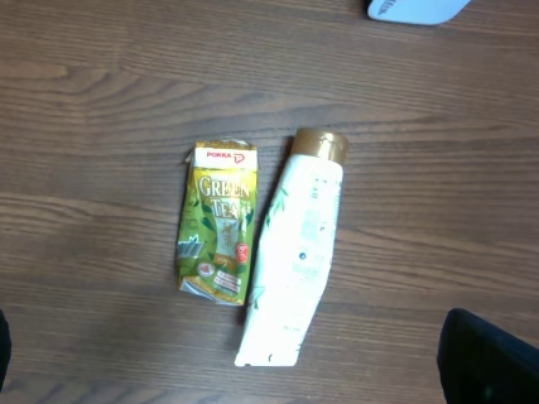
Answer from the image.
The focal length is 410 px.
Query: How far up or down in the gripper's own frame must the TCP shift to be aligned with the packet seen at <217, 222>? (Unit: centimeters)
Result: The TCP, moving up or down in the end effector's frame to center on the packet seen at <217, 222>, needs to go 10.4 centimeters down.
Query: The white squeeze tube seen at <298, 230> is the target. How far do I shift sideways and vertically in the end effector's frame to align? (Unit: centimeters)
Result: Move the gripper 6.9 centimeters to the right and 11.5 centimeters down.
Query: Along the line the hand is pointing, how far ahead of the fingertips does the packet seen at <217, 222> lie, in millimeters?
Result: 222 millimeters or so.
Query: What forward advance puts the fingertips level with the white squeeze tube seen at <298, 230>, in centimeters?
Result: About 22.8 centimeters, forward only.
